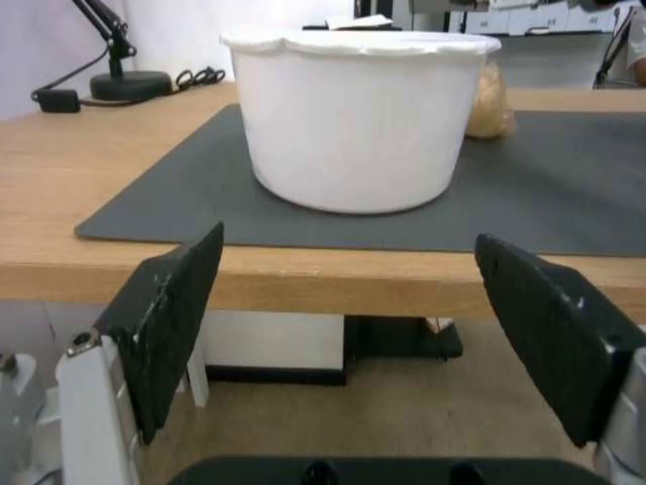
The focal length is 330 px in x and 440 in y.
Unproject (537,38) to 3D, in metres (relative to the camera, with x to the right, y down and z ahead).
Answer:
(1.829, -1.306, 2.760)

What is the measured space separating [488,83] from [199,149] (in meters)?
0.359

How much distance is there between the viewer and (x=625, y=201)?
293 millimetres

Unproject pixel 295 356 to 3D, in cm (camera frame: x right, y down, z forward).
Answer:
(-9.3, 29.1, 112.2)

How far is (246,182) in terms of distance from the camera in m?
0.315

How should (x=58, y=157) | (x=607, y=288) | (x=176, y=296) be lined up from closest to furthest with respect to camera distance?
(x=176, y=296)
(x=607, y=288)
(x=58, y=157)

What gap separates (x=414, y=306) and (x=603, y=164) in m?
0.303

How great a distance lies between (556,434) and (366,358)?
0.616m

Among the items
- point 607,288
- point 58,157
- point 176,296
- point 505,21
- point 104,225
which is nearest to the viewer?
point 176,296

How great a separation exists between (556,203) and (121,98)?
2.231 ft

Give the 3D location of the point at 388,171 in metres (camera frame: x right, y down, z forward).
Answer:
(0.050, -0.041, 0.248)

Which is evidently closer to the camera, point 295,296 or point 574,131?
point 295,296

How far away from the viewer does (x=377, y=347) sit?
3.985ft

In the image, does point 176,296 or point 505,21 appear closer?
point 176,296

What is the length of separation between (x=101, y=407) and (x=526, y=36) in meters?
3.323

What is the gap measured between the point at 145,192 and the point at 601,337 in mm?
321

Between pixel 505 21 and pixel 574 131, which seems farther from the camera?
pixel 505 21

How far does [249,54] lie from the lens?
226 mm

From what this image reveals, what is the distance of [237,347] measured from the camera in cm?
110.8

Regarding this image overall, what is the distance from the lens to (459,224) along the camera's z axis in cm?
25.9

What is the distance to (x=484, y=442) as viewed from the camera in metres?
0.985

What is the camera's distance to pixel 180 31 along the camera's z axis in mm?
770

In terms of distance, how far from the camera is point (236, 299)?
0.756 feet
